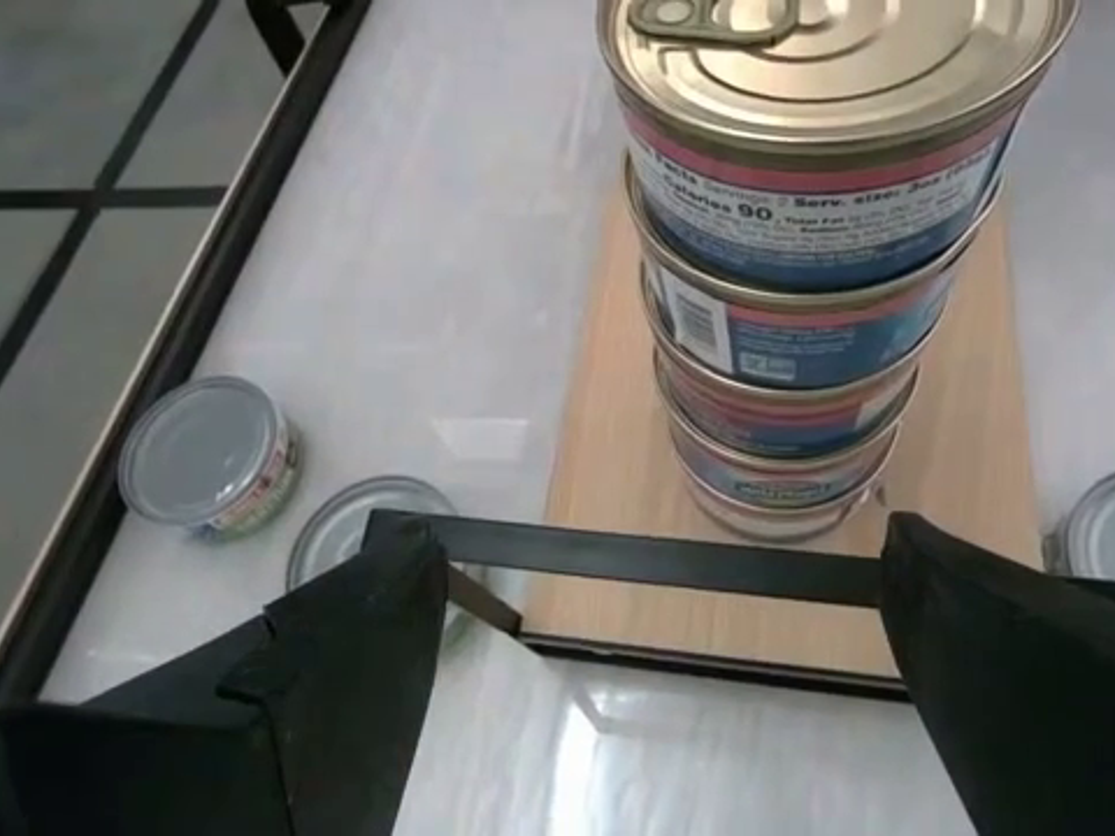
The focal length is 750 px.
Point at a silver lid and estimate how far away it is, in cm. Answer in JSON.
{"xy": [203, 440], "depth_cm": 40.5}
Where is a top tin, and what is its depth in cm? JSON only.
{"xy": [811, 77], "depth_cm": 13.4}
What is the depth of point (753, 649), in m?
0.299
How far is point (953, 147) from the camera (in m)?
0.127
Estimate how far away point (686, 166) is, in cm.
14.1
